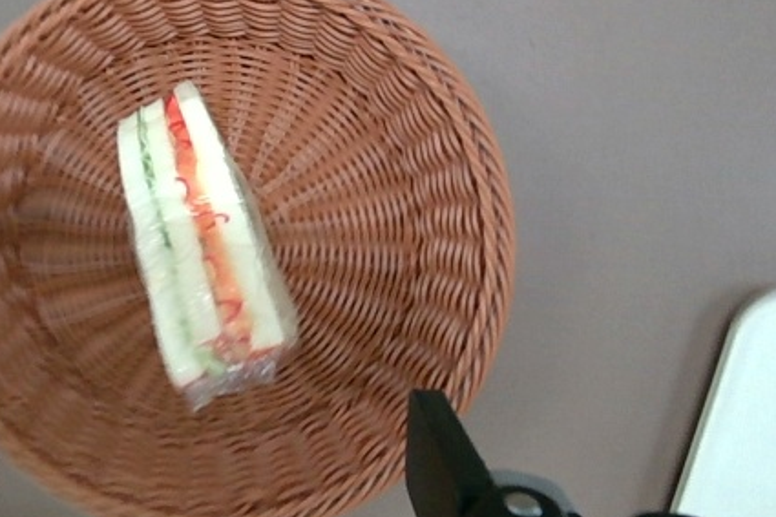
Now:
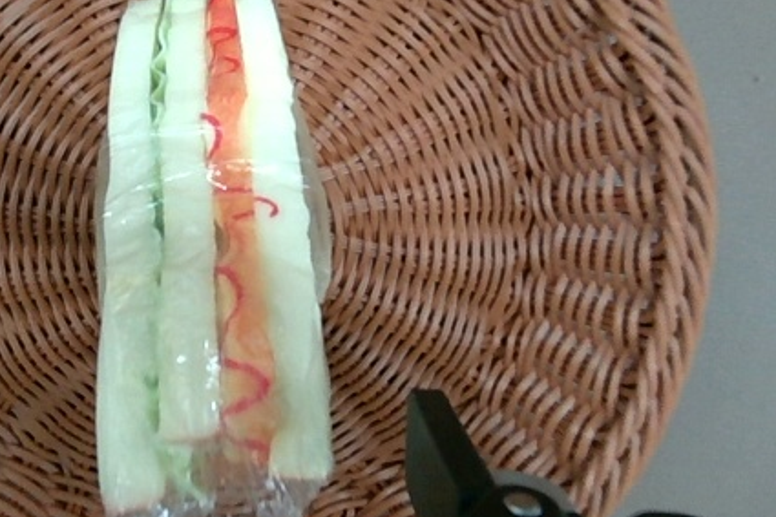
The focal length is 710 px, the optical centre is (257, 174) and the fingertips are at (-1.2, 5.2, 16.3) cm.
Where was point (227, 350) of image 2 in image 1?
[217, 296]
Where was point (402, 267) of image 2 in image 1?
[334, 232]
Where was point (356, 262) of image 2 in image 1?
[304, 237]
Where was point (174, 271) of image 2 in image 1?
[179, 264]
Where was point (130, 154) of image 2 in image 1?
[142, 211]
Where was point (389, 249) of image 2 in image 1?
[322, 223]
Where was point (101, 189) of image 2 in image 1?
[132, 236]
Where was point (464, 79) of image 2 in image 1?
[336, 105]
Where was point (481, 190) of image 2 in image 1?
[369, 170]
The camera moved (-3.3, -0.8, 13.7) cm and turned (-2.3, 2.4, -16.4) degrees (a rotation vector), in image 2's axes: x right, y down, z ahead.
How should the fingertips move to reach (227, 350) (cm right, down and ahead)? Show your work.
Same point in image 1: (217, 296)
Lens distortion: small
Without the rotation = (217, 296) rotated by (2.3, -2.4, 16.4) degrees = (159, 247)
Shift in y = 247 - 350 = -103 px
Pixels from centre = 247 - 174 = 73 px
Depth = (focal length · move down - pixels from centre · move ahead) / shift = (710 · (-0.8) - 73 · 13.7) / (-103) = (-568 - 1000.1) / (-103) = -1568.1 / (-103) = 15.2 cm
Right of the camera = (x - centre x) · depth / focal length = (227 - 257) · 15.2 / 710 = -0.6 cm
Down from the camera = (y - centre y) · depth / focal length = (350 - 174) · 15.2 / 710 = 3.8 cm
Offset = (right, down, depth) - fingertips = (-0.6, 3.8, 15.2) - (-1.2, 5.2, 16.3) = (0.6, -1.4, -1.1) cm
Between the fingers? maybe
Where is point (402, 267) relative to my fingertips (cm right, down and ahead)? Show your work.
Same point in image 1: (334, 232)
Lens distortion: small
Without the rotation = (334, 232) rotated by (2.3, -2.4, 16.4) degrees = (289, 219)
Shift in x = 289 - 402 = -113 px
Pixels from centre = 289 - 257 = 32 px
Depth = (focal length · move right - pixels from centre · move ahead) / shift = (710 · (-3.3) - 32 · 13.7) / (-113) = (-2343 - 438.4) / (-113) = -2781.4 / (-113) = 24.6 cm
Right of the camera = (x - centre x) · depth / focal length = (402 - 257) · 24.6 / 710 = 5.0 cm
Down from the camera = (y - centre y) · depth / focal length = (267 - 174) · 24.6 / 710 = 3.2 cm
Offset = (right, down, depth) - fingertips = (5.0, 3.2, 24.6) - (-1.2, 5.2, 16.3) = (6.2, -2.0, 8.3) cm
Between the fingers? no
